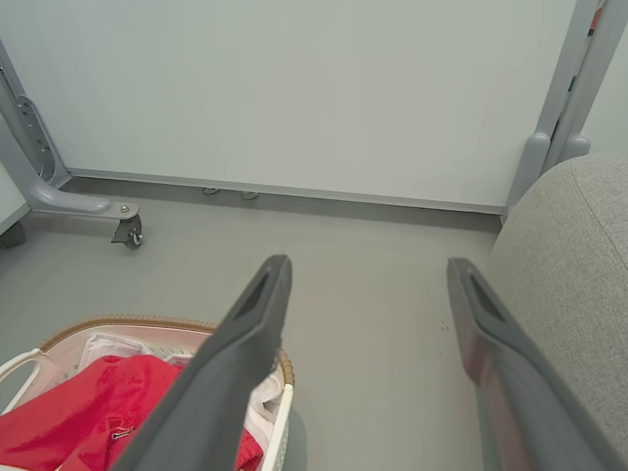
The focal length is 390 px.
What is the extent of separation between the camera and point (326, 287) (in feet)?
2.31

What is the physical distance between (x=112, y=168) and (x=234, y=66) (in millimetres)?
383

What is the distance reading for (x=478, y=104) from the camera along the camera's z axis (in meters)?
0.63

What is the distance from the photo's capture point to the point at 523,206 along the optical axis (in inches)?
17.07

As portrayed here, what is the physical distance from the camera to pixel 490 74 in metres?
0.60

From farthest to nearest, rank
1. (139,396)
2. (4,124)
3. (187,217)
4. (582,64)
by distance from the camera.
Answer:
(187,217), (4,124), (582,64), (139,396)

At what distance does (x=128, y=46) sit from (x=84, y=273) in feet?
1.36

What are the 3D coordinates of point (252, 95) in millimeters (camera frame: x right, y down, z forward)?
(-108, -247, 704)

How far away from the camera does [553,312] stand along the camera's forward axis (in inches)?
12.24

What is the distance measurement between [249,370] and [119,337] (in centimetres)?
47.5

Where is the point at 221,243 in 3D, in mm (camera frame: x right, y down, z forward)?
(-184, 16, 808)

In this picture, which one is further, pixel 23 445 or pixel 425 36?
pixel 425 36

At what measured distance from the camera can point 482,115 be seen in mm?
638

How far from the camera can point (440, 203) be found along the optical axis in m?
0.76

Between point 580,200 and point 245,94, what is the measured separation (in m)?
0.56

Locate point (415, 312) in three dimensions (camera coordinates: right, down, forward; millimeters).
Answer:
(172, 131, 651)

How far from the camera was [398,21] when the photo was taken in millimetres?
579

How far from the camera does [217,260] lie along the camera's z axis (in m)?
0.77

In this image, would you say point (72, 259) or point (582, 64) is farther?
point (72, 259)

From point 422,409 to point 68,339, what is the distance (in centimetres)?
44.9

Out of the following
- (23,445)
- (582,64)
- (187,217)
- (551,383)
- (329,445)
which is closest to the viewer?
(551,383)

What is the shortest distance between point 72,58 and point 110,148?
0.18m

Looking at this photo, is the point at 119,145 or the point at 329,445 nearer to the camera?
the point at 329,445
